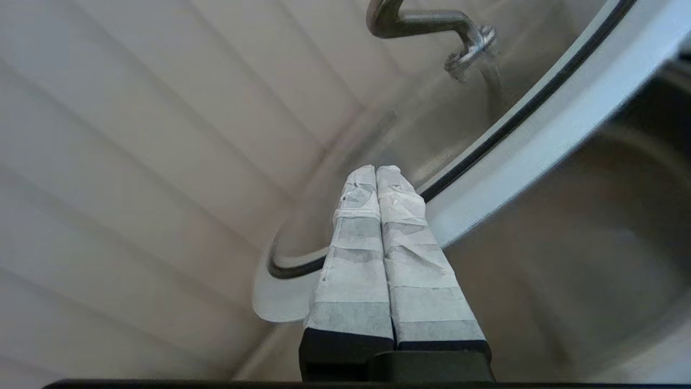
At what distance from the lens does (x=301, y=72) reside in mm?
405

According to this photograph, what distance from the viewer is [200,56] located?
0.35 meters

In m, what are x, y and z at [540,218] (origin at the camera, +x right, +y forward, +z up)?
(0.183, 0.329, -0.018)

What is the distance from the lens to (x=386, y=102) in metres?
0.47

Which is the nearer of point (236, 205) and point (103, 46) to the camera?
point (103, 46)

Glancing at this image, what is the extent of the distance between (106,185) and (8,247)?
0.315 ft

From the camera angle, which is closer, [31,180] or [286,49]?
[31,180]

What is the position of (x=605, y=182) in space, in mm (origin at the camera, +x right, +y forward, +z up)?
(225, 302, 14)

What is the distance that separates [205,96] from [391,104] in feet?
0.76

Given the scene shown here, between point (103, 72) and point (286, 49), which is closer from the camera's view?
point (103, 72)

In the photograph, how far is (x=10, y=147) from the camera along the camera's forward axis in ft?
0.98

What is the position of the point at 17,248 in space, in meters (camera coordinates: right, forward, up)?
(-0.303, 0.320, -0.046)

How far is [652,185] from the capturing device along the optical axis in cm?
27.4

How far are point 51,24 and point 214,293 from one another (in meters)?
0.31

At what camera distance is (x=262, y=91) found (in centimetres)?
38.9

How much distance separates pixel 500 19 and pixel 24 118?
584 mm

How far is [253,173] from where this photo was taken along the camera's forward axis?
41.2 cm

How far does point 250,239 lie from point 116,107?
0.20 m

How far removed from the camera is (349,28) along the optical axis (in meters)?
0.42

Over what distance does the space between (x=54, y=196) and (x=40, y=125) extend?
6.6cm

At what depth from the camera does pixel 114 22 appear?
307mm
